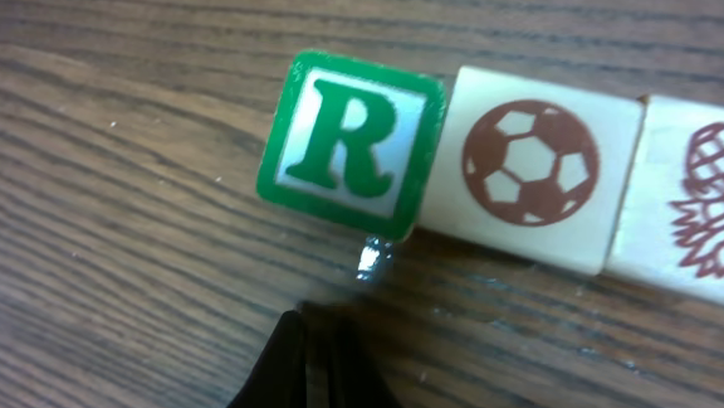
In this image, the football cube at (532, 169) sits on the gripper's right.
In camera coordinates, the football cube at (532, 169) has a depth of 6.8 cm.
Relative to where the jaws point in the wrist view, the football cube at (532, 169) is 4.5 cm up.
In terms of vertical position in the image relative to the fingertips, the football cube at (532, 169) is further up.
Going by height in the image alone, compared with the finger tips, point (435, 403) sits lower.
